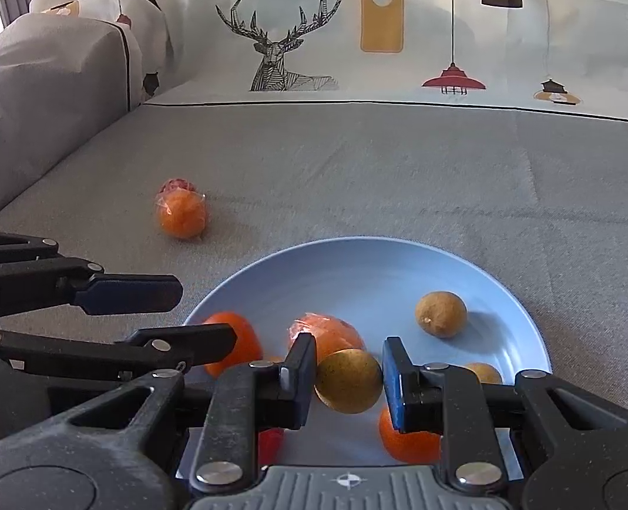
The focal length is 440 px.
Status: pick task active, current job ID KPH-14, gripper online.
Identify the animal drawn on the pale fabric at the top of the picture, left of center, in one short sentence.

It is a deer with large antlers.

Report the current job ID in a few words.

The job ID is KPH-14.

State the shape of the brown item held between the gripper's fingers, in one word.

Round

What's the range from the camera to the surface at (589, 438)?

The camera is separated from the surface at (589, 438) by 5.8 centimetres.

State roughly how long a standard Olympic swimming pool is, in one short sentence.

An Olympic swimming pool is 50 meters long.

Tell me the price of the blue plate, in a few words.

Can't tell from the photo.

